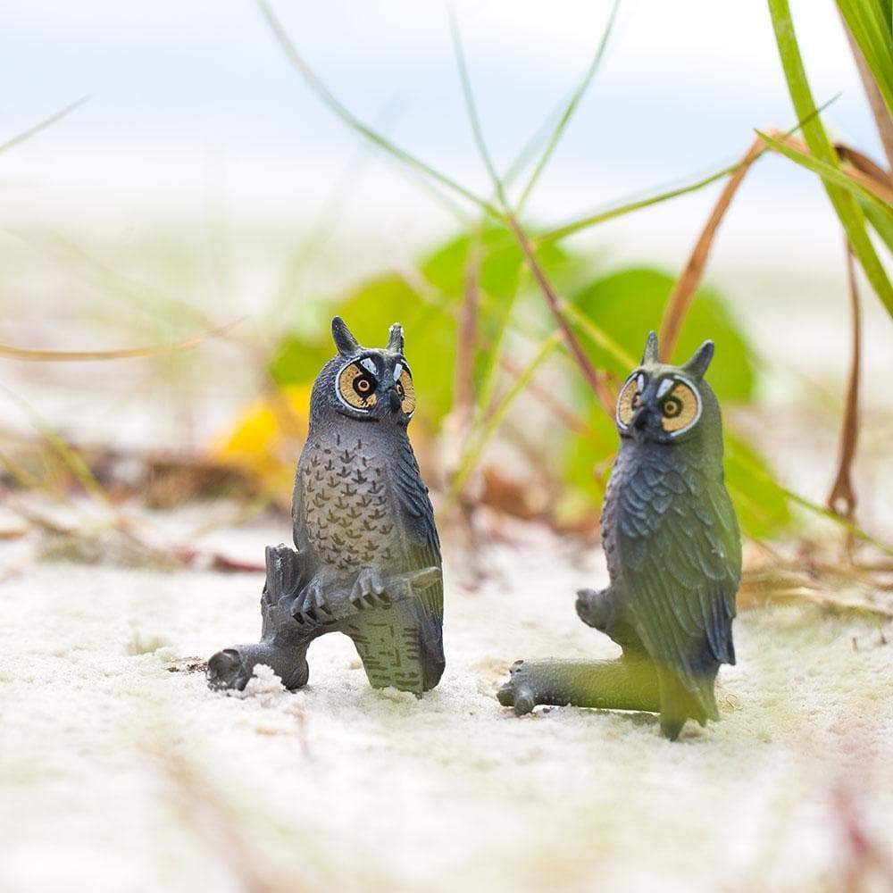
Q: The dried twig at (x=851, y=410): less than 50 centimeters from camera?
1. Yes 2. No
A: 1
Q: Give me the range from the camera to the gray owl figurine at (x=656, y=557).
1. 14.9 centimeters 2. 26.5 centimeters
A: 2
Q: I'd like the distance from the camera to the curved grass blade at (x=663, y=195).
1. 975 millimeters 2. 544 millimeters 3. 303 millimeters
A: 3
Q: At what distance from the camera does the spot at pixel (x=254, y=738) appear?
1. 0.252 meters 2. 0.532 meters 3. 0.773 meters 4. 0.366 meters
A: 1
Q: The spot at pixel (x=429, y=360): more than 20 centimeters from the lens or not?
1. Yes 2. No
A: 1
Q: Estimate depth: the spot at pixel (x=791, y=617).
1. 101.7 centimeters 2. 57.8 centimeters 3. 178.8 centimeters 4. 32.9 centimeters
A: 4
